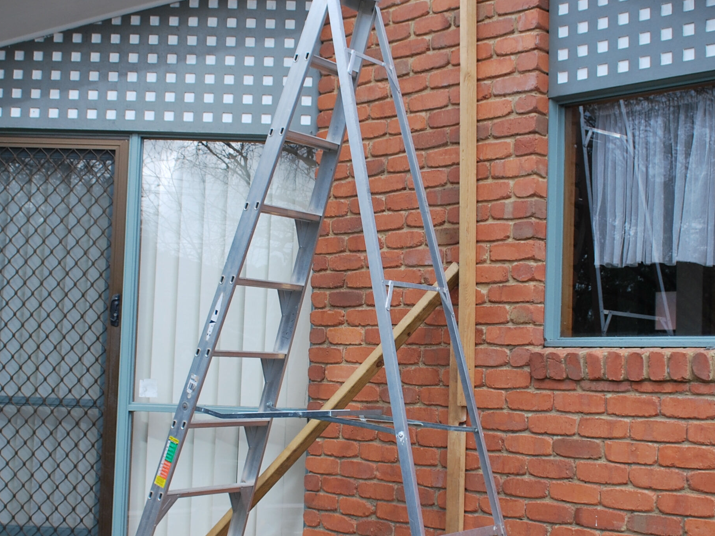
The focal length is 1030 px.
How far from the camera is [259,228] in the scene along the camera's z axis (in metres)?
5.20

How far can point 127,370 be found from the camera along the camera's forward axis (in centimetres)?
515

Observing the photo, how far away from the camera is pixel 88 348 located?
524 centimetres

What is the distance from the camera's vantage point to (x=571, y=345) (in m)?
4.21

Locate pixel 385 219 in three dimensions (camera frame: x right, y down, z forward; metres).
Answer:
(0.13, -0.22, 4.80)

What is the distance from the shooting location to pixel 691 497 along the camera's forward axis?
3.72 meters

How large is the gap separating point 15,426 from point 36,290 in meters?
0.71

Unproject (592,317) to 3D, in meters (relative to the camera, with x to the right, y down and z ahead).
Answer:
(0.97, 0.21, 4.24)

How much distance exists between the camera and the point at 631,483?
12.7ft

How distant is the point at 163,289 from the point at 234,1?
1512 millimetres

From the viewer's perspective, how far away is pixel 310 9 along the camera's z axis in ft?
13.7

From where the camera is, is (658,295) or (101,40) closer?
(658,295)

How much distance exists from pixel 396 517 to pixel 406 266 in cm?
114

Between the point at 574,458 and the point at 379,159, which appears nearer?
the point at 574,458

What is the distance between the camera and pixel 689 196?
4.03 metres

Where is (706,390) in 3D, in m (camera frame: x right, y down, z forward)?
(1.26, 0.44, 3.71)

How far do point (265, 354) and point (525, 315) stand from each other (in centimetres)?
110

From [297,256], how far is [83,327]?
4.70 ft

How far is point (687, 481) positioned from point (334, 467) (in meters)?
1.74

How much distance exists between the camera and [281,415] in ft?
12.8

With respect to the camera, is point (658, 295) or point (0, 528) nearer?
point (658, 295)
